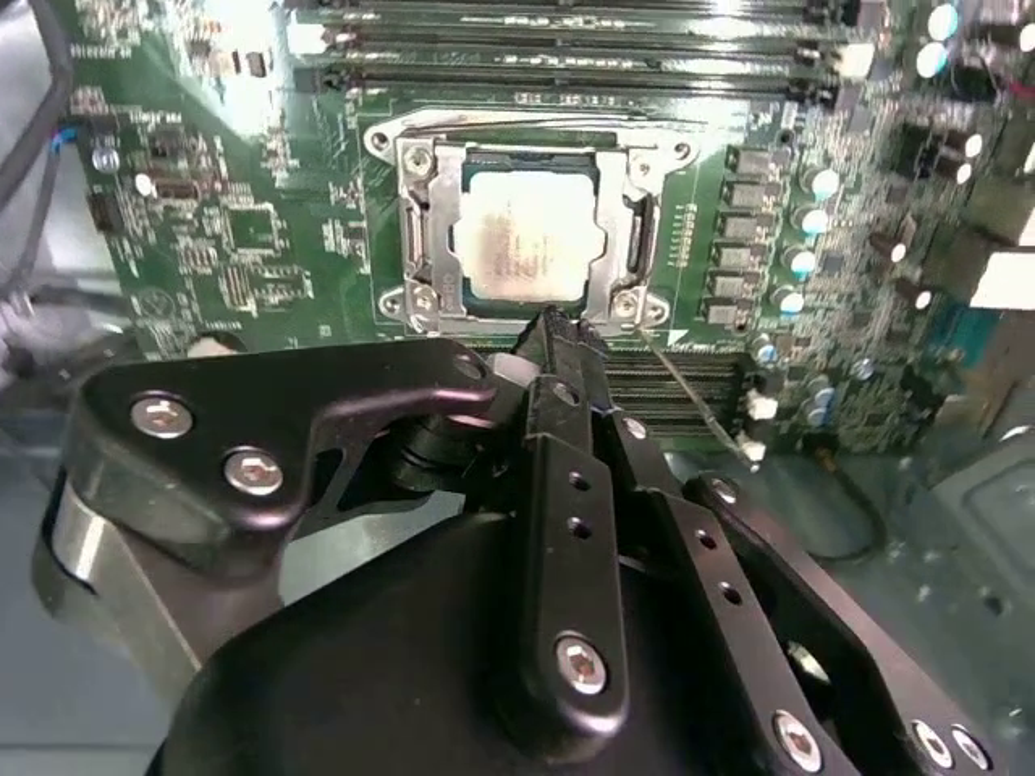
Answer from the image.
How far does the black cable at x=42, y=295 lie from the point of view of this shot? 242 mm
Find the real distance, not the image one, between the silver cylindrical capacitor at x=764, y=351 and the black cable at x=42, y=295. 270 mm
